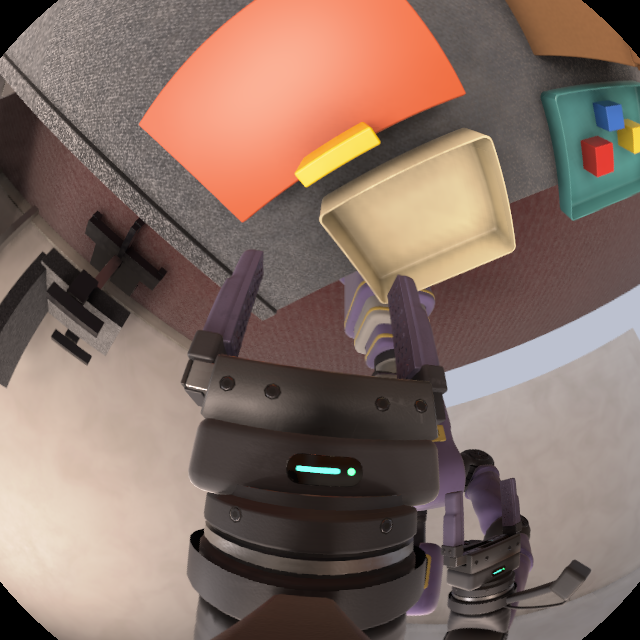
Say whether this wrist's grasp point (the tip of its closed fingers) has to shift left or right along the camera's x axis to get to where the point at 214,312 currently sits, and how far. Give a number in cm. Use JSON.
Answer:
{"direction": "left", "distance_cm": 4.6}

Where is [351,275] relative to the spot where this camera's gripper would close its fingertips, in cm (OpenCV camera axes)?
(10.7, -13.4, 74.3)

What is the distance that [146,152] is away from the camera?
237mm

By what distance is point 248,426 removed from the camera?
0.06 meters

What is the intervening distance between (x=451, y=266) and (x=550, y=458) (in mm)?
3047

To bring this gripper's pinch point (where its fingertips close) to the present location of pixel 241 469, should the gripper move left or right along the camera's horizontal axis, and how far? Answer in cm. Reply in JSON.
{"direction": "left", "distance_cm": 2.4}

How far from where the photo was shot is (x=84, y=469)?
2.756 ft

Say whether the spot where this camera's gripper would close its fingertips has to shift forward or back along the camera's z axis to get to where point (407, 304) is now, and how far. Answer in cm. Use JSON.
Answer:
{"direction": "back", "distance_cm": 1.7}

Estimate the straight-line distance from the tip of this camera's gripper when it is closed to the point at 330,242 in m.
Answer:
0.25

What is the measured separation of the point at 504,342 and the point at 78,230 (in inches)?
131.87

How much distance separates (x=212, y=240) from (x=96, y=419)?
1.65m

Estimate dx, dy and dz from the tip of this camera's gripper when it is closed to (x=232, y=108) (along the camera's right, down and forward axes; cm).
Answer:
(-8.0, -15.6, 2.1)

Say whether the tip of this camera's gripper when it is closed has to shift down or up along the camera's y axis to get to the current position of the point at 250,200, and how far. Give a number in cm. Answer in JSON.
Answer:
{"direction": "up", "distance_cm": 9.5}

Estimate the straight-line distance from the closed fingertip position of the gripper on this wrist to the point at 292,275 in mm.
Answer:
291

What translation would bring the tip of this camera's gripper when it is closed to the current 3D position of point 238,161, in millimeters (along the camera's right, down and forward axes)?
(-80, -123, 62)

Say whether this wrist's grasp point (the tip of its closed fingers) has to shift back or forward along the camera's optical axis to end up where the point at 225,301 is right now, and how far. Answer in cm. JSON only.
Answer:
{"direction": "back", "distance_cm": 3.4}

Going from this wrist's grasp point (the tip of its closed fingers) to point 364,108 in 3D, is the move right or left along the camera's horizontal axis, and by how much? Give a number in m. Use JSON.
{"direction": "right", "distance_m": 0.031}

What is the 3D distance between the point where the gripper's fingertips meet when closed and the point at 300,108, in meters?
0.15

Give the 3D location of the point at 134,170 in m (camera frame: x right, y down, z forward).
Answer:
(-0.281, -0.226, 0.255)

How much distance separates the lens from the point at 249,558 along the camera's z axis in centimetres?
3.3
